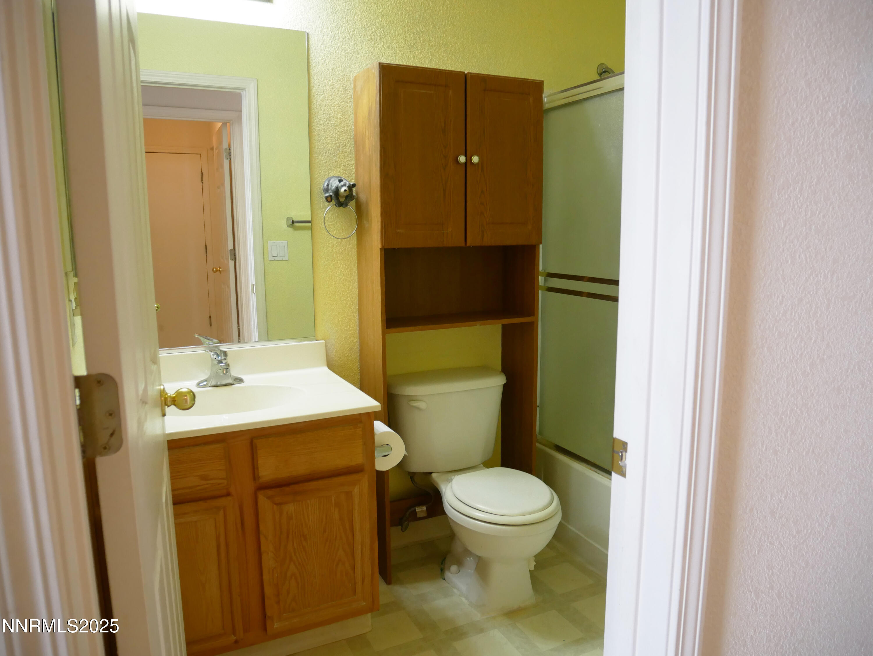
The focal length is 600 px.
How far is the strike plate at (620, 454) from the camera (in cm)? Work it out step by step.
Endpoints: (620, 439), (618, 474)
True size ≈ 5.6 cm
Size in pixels = √((620 - 618)² + (474 - 439)²) = 35 px
Depth = focal length · true size / size in pixels = 600 · 5.6 / 35 = 96.0 cm
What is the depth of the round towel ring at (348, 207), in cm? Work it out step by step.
Endpoints: (322, 222), (358, 222)
True size ≈ 12.7 cm
Size in pixels = 358 - 322 = 36 px
Depth = focal length · true size / size in pixels = 600 · 12.7 / 36 = 211.7 cm
